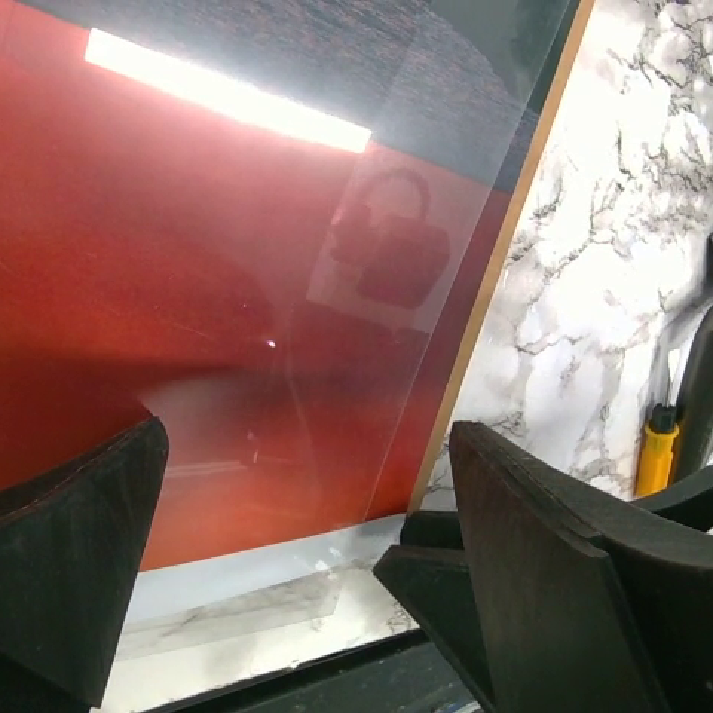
How far from the tips of my gripper is the probable screwdriver? Answer in centimetres. Digits only.
30.5
